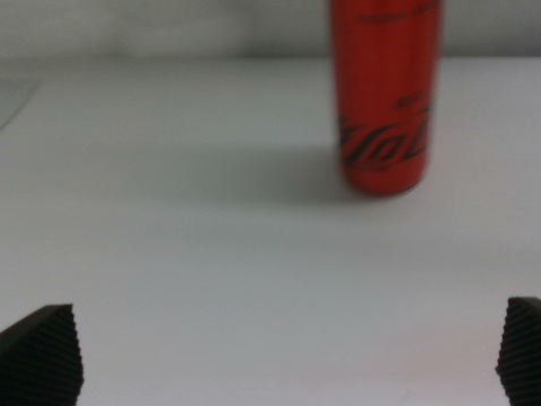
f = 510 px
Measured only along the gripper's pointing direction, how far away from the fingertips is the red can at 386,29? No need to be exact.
6 inches.
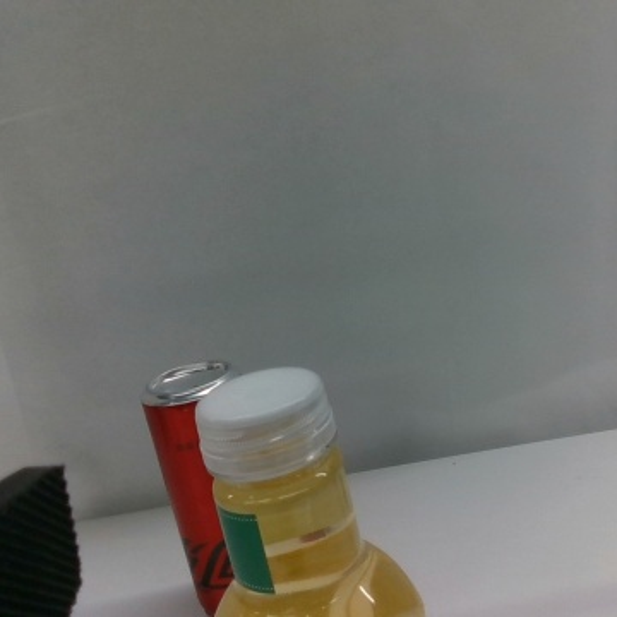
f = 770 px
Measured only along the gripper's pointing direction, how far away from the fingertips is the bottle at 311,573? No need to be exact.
3 inches.
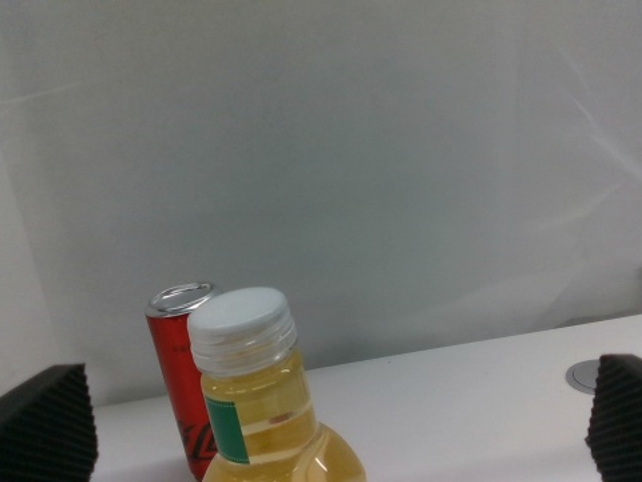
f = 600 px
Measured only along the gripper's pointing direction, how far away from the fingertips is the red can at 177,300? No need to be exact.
12 inches.
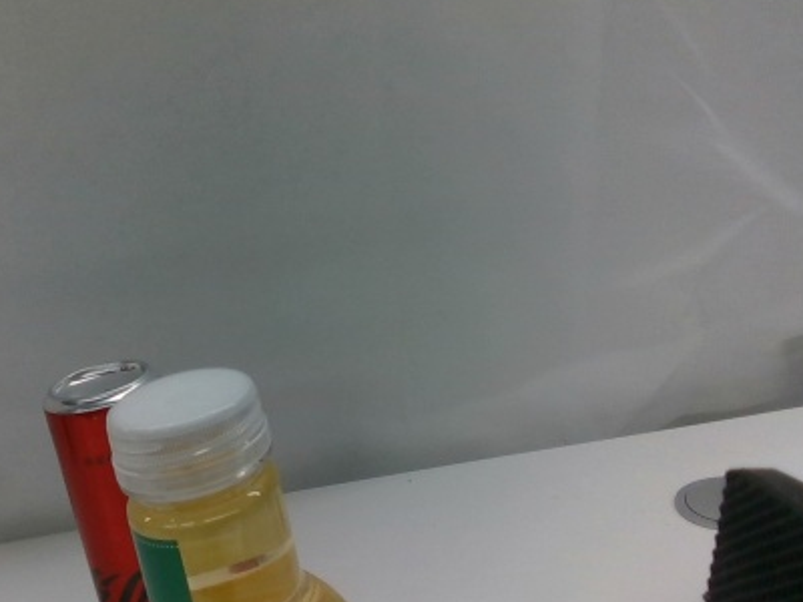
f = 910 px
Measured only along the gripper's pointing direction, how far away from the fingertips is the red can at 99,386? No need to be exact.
12 inches.
